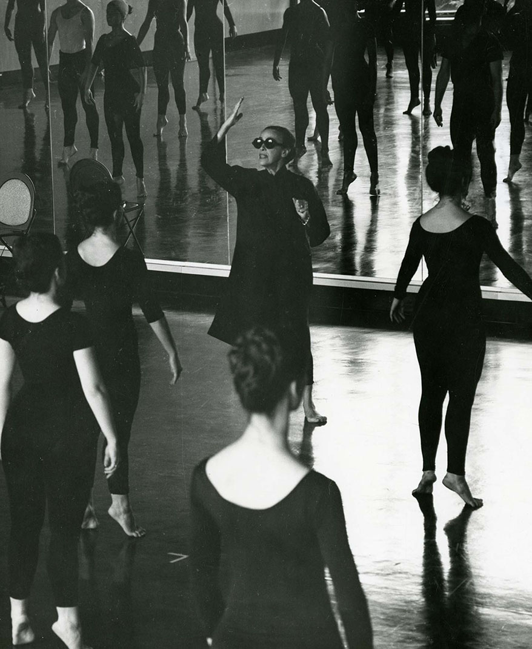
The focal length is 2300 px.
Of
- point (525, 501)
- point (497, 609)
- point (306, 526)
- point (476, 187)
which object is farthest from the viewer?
point (476, 187)

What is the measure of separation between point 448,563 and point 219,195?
12.5ft

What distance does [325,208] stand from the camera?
7453mm

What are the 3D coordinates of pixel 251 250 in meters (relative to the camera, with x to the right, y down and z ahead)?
(-0.04, -0.21, 6.41)

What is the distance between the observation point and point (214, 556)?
3.74 metres

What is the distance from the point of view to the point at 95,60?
25.2 feet

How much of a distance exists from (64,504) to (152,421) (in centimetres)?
136

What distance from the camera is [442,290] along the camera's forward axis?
6.30 metres

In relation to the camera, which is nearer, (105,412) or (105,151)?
(105,412)

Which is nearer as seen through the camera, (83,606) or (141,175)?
(83,606)

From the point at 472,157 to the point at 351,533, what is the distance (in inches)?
79.6

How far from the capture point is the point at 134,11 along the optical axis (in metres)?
7.42

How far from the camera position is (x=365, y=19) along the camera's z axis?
23.2 ft

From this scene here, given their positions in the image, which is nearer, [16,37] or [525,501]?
[525,501]

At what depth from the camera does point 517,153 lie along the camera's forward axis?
8.02m

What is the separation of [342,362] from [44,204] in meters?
1.41

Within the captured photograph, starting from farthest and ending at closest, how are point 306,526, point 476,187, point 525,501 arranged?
1. point 476,187
2. point 525,501
3. point 306,526

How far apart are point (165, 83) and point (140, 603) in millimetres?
2651

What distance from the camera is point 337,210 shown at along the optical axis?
7770mm

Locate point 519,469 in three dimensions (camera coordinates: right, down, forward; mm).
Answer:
(775, 442, 7039)

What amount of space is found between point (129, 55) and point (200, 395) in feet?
3.82

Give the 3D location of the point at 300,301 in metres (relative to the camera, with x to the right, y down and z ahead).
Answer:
(0.10, -0.07, 6.93)

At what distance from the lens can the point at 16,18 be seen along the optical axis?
342 inches
